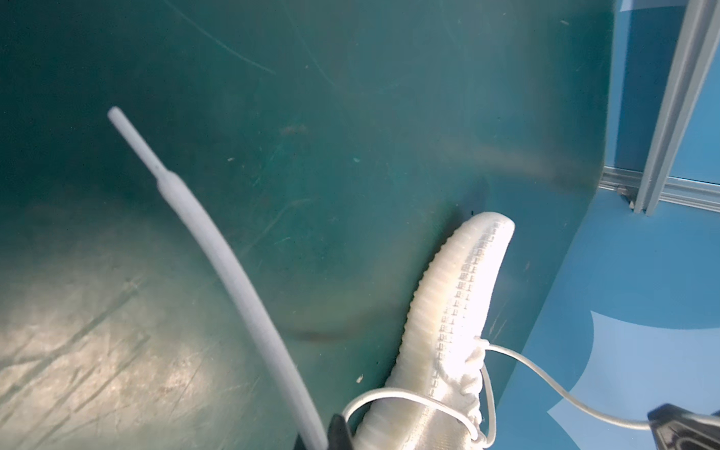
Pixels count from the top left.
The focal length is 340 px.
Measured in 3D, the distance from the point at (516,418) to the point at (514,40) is 73 centimeters.
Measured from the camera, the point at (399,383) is 26 centimeters away.
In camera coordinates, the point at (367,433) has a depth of 26 centimeters.
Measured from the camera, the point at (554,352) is 75 centimeters away.
